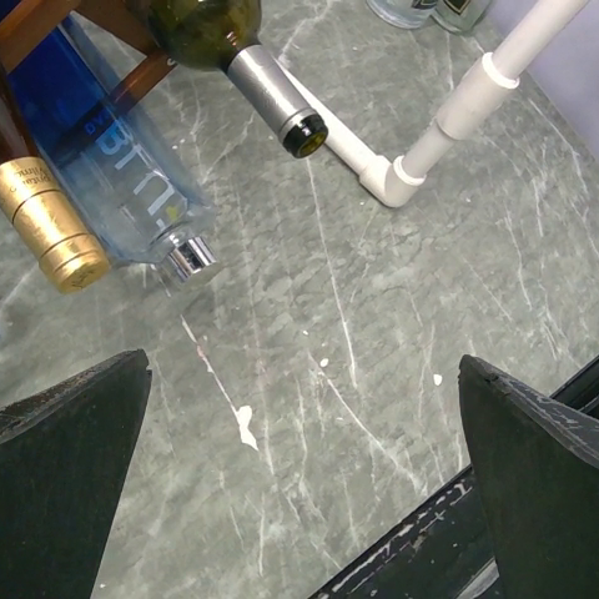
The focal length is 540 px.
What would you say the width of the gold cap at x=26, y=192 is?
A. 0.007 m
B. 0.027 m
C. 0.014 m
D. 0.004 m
B.
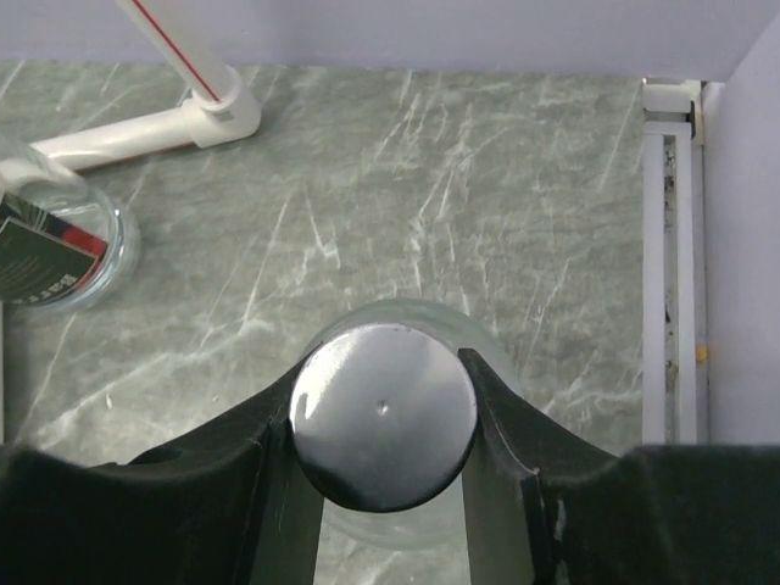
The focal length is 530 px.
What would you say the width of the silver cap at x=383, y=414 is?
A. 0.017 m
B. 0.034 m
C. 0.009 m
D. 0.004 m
B.
